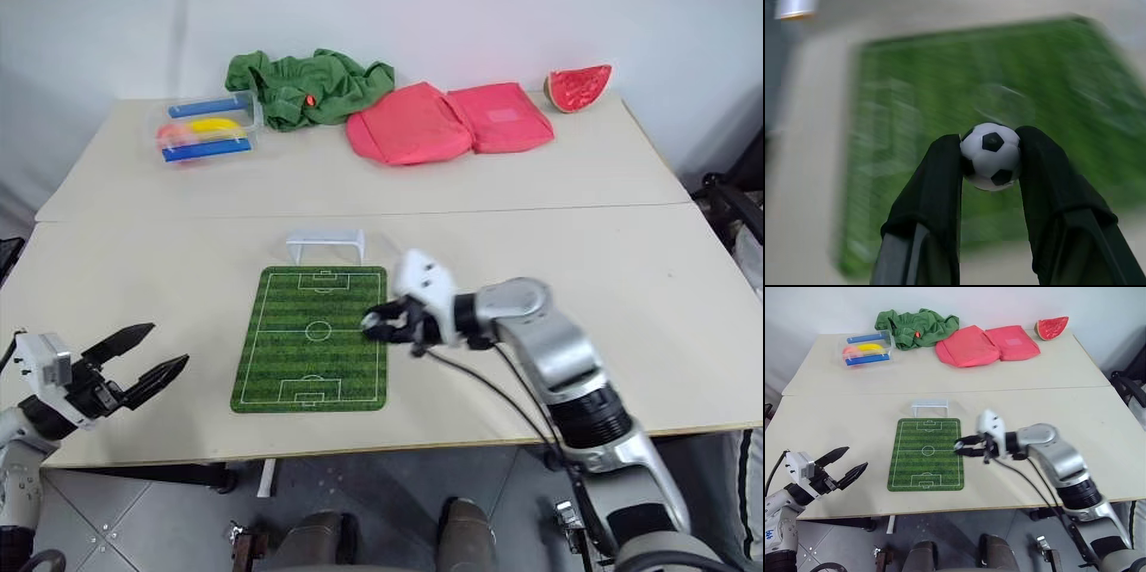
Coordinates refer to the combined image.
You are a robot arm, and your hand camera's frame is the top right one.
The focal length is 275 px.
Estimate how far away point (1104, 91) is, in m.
0.21
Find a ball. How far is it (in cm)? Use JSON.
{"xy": [990, 157], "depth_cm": 8.3}
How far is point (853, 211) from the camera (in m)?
0.16
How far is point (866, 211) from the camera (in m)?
0.16
